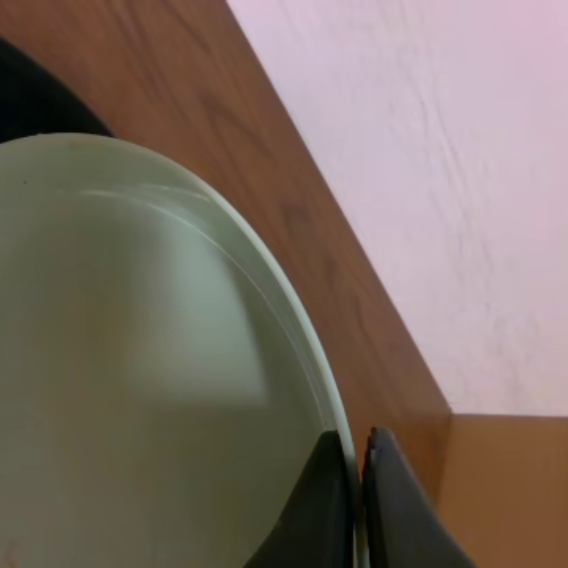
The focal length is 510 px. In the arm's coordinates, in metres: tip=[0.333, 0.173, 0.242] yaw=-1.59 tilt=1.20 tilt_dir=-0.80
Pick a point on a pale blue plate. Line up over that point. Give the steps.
Pale blue plate: pixel (79, 365)
Spot straight below the gripper: (49, 456)
Offset right in the image ≈ 0.001 m
Offset up in the image ≈ 0.024 m
Image right, in the arm's axes = (cos(yaw), sin(yaw)) = (cos(-1.59), sin(-1.59)) = (-0.019, -1.000)
Image up, in the arm's axes = (-sin(yaw), cos(yaw)) = (1.000, -0.019)
Move = offset right · image right + offset up · image up = 0.001 · (-0.019, -1.000) + 0.024 · (1.000, -0.019) = (0.024, -0.001) m
Target = tip + move = (0.333, 0.173) + (0.024, -0.001) = (0.357, 0.172) m
Distance to move = √(0.024² + (-0.001)²) = 0.024 m
Lined up before the move (within 0.02 m)? 0.024 ≥ 0.02, so no
